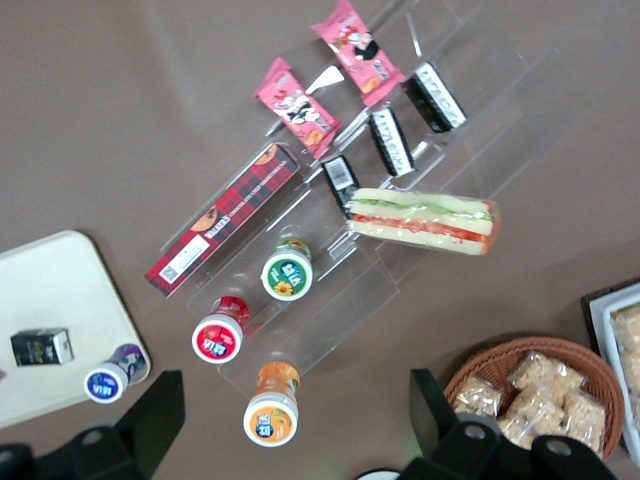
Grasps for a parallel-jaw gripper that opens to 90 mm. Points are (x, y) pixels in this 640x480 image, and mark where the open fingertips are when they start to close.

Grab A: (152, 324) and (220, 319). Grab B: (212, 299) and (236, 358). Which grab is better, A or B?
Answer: B

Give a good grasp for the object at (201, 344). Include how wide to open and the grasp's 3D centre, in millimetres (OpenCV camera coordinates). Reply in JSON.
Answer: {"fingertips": [[194, 316], [250, 344]], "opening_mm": 76, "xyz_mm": [-123, 109, 466]}

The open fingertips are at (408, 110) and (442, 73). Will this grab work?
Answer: Yes

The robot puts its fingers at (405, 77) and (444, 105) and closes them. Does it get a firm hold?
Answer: No

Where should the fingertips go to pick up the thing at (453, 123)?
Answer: [[409, 67], [448, 135]]

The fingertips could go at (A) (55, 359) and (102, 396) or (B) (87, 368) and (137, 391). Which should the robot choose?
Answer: B

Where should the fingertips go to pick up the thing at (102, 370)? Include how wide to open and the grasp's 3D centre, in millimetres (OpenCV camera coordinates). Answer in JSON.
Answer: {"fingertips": [[88, 359], [142, 388]], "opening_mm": 90, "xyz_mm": [-313, 200, 572]}

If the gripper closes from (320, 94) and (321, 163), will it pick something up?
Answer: No

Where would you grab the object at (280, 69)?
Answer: [[266, 117], [311, 87]]

